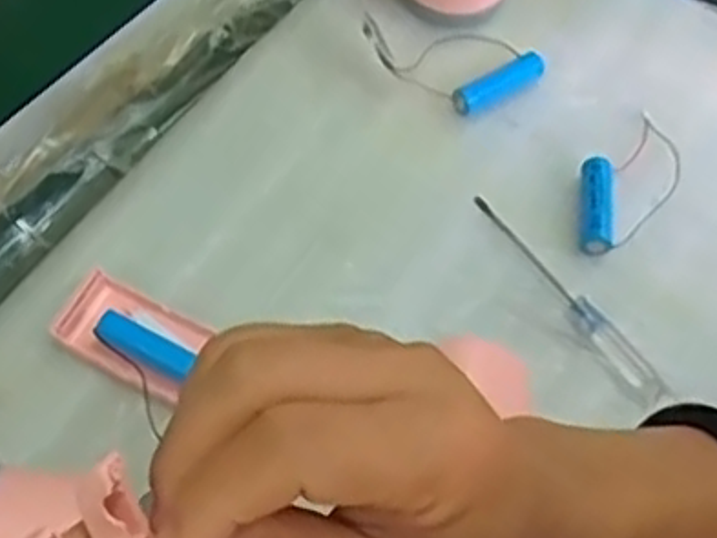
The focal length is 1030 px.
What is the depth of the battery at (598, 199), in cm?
47.7
